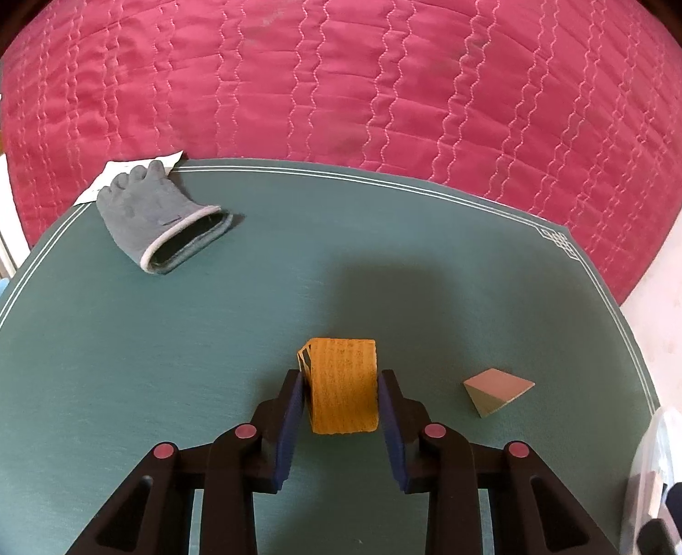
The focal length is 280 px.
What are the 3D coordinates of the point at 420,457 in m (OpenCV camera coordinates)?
(0.022, 0.049, 0.065)

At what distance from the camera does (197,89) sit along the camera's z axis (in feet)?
0.90

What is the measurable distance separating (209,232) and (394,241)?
0.525 ft

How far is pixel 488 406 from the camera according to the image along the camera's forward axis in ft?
0.44

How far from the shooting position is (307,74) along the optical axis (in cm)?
28.1

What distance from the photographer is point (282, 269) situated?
8.11 inches

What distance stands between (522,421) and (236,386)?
0.595 feet

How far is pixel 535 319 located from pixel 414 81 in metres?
0.31

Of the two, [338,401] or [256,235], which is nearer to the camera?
[338,401]

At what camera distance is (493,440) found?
0.13m

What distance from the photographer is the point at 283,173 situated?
12.55 inches

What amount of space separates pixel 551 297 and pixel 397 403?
258 mm

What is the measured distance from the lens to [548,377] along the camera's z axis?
0.550 ft

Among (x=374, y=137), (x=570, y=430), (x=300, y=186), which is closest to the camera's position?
(x=570, y=430)

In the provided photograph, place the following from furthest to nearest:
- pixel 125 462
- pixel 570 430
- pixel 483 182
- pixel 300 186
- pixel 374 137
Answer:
pixel 483 182, pixel 374 137, pixel 300 186, pixel 570 430, pixel 125 462

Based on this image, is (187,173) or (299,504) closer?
(299,504)

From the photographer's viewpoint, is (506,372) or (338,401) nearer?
(338,401)

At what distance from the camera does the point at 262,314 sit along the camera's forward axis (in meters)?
0.17

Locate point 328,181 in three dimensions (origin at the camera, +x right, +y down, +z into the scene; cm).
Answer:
(-1.5, -11.2, 31.7)

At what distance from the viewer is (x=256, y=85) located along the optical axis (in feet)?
0.93

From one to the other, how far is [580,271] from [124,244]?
0.53 meters

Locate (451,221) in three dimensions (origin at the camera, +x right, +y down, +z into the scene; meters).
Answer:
(0.126, -0.066, 0.301)

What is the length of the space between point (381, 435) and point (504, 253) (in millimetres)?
244
